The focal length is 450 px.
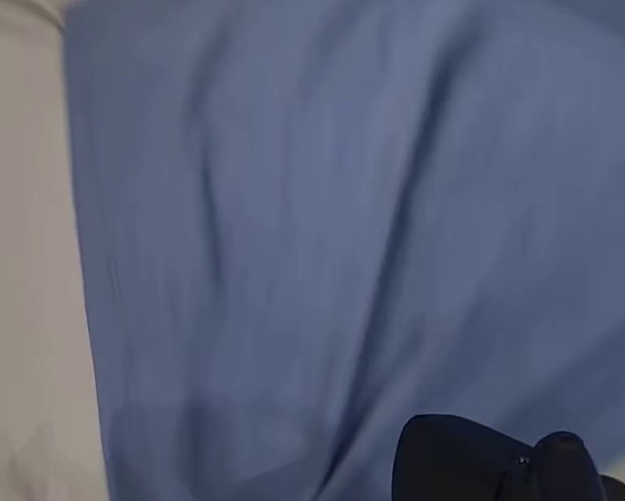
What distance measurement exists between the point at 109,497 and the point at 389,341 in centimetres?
13.3

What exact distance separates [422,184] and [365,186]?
0.104 ft

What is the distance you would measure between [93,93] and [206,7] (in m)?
0.128

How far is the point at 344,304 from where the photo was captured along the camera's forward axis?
204 mm

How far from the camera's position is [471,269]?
8.47 inches

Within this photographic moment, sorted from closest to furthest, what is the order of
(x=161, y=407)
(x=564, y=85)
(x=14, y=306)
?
(x=161, y=407) < (x=14, y=306) < (x=564, y=85)

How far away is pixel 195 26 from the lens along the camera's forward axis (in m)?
0.317

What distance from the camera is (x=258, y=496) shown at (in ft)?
0.533

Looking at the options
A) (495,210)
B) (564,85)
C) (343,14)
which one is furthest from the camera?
(343,14)

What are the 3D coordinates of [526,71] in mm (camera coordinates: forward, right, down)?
(298, 163, -121)

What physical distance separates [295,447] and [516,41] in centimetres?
32.4

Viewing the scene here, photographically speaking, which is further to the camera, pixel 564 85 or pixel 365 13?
pixel 365 13

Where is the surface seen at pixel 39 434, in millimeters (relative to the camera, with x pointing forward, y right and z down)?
(165, -114, 86)

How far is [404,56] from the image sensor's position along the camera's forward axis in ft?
0.982

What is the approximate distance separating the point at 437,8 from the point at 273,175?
0.222m

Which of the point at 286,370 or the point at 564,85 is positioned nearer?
the point at 286,370

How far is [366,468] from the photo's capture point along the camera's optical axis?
6.64 inches

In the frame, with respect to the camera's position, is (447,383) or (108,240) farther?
(108,240)

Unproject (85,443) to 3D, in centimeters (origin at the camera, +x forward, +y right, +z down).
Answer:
(16.6, -9.1, 8.6)

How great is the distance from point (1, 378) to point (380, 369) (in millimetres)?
175

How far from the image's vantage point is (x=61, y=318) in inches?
7.69

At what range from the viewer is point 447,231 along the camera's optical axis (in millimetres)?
226

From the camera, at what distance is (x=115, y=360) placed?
185 mm
